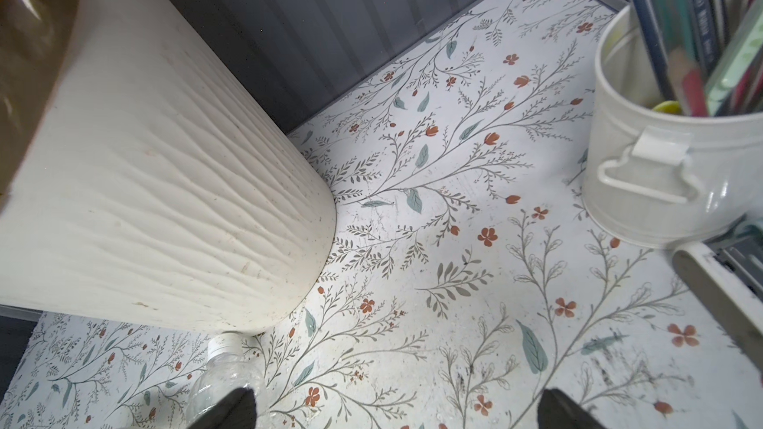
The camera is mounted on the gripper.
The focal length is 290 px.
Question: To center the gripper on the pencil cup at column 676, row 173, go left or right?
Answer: right

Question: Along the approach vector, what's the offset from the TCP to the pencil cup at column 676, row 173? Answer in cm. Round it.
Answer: 7

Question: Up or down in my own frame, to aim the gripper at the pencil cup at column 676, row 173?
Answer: up

